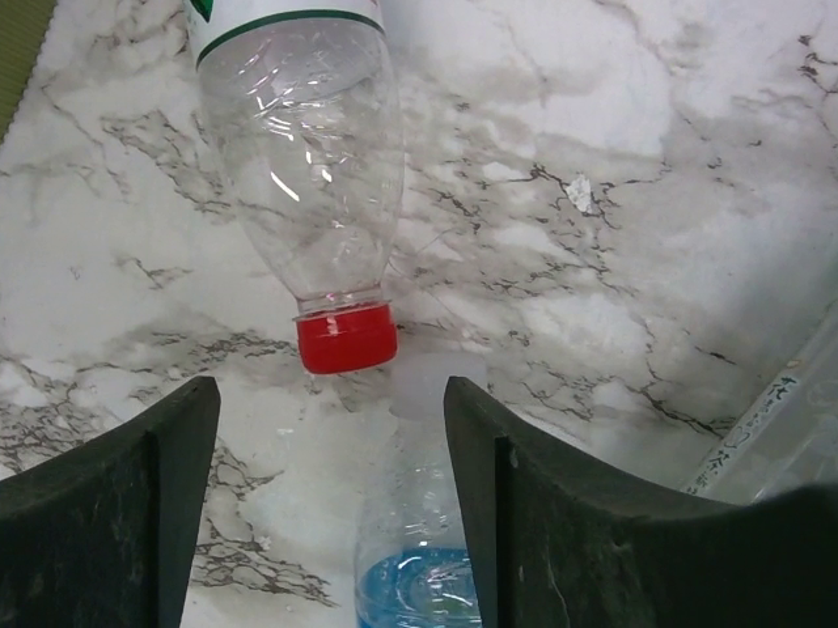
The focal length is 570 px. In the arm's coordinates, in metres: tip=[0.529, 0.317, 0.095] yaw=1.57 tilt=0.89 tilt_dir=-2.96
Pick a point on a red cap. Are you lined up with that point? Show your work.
Red cap: at (347, 339)
Going straight down, the gripper lands at: (352, 374)
Error right in the picture ≈ -0.001 m
Error up in the picture ≈ 0.011 m
Picture right, in the arm's axes = (cos(yaw), sin(yaw)) = (cos(1.57), sin(1.57)) = (0.001, 1.000)
Picture up, in the arm's axes = (-sin(yaw), cos(yaw)) = (-1.000, 0.001)
Move = error right · picture right + error up · picture up = -0.001 · (0.001, 1.000) + 0.011 · (-1.000, 0.001) = (-0.011, -0.001) m
New position = tip + move = (0.529, 0.317) + (-0.011, -0.001) = (0.518, 0.316) m
Distance to move = √((-0.011)² + (-0.001)²) = 0.011 m
Lined up (within 0.02 m)? 0.011 < 0.02, so yes
